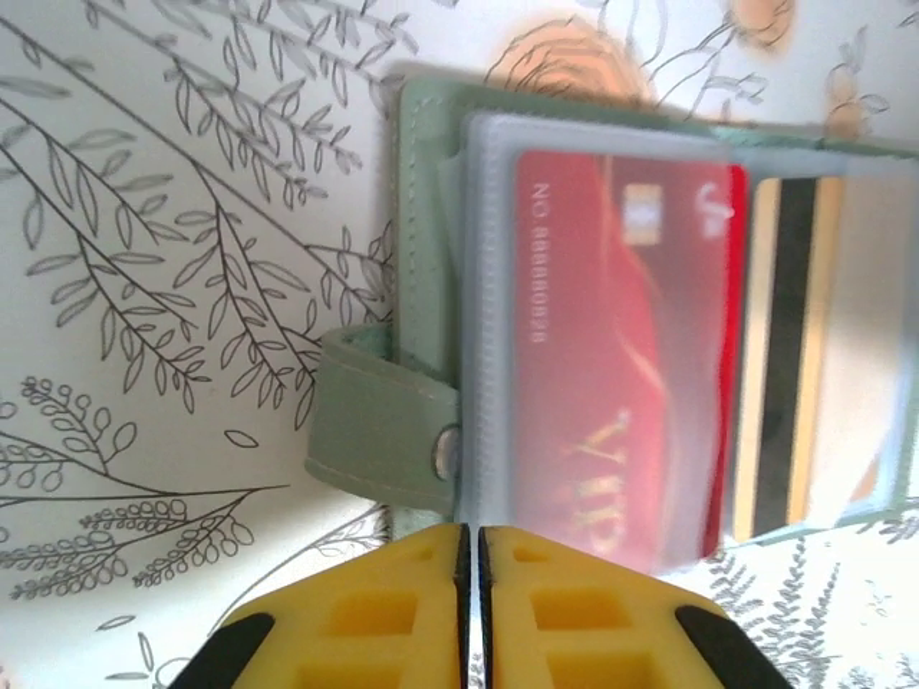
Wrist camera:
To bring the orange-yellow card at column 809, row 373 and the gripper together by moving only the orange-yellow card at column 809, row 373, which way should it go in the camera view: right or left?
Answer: Left
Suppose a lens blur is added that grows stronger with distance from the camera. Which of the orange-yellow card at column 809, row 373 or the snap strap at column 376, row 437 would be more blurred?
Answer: The orange-yellow card
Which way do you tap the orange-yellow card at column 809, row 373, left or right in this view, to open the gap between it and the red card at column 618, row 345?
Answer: Right
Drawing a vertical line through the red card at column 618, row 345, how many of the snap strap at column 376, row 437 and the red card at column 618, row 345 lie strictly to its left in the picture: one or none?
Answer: One
